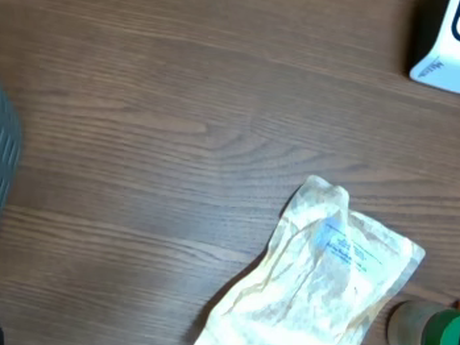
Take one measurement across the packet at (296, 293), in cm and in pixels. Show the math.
Actual span ≈ 12.3 cm
Endpoints: (257, 266), (362, 340)
Apparent span = sqrt((362 - 257)^2 + (340 - 266)^2) = 128 px
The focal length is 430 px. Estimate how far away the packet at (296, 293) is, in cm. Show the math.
Depth = focal length * actual span / apparent span = 430 * 12.3 / 128 = 41.3 cm
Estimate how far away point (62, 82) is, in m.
0.440
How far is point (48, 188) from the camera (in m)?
0.423
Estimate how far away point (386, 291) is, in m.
0.429
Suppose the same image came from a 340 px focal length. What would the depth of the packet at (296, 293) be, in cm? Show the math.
Depth = focal length * actual span / apparent span = 340 * 12.3 / 128 = 32.7 cm
